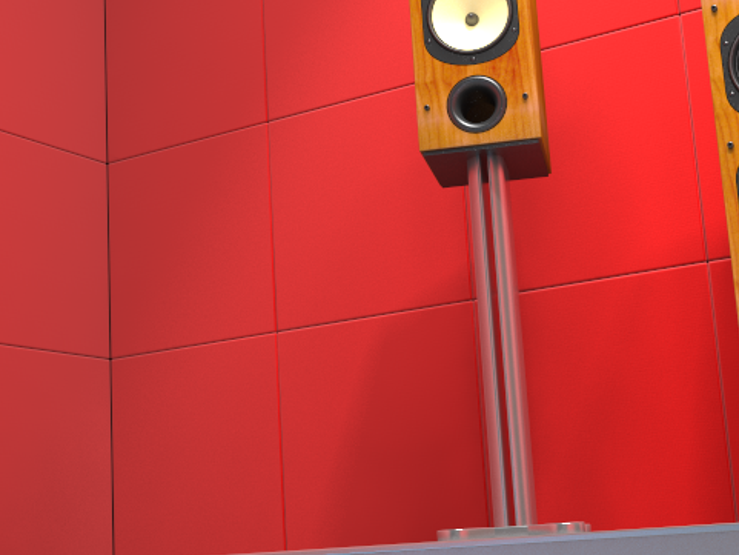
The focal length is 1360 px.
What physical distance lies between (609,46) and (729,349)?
66 cm

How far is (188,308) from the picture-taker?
3.23 meters

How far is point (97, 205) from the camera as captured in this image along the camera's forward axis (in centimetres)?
339

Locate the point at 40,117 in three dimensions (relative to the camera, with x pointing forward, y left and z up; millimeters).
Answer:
(3261, 790, 384)

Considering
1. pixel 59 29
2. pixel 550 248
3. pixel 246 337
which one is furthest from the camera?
pixel 59 29

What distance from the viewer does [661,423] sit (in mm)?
2587

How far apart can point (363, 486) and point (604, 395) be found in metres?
0.58

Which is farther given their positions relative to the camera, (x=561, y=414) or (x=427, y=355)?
(x=427, y=355)

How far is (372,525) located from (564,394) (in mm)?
513

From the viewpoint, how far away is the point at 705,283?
258 cm

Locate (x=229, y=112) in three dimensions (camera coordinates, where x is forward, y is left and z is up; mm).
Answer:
(3256, 335, 394)

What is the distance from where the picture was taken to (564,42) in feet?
9.23

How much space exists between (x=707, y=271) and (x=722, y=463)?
0.36m

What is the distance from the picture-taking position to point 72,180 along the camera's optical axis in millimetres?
3325

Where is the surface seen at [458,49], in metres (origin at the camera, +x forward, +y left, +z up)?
(2.28, -0.15, 0.38)

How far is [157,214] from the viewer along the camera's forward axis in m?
3.33

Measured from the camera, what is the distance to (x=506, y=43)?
227 cm

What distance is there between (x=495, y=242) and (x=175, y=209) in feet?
4.10

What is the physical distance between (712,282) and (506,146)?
0.58m

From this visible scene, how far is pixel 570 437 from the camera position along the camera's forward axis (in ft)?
8.79

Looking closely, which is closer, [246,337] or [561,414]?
[561,414]

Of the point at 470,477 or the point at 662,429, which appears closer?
the point at 662,429

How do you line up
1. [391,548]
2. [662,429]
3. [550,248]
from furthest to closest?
[550,248], [662,429], [391,548]
